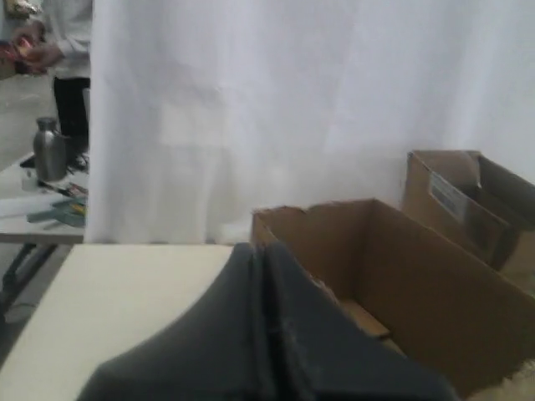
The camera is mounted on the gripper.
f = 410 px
Can u tell how long the metal bottle is
Use a full sentence.
Answer:
Based on the photo, the length of the metal bottle is estimated at 17 centimeters.
Please tell me the depth of the metal bottle as seen from the camera. Use a full sentence.
Answer:
The distance from the camera to the metal bottle comes out to 105 centimeters.
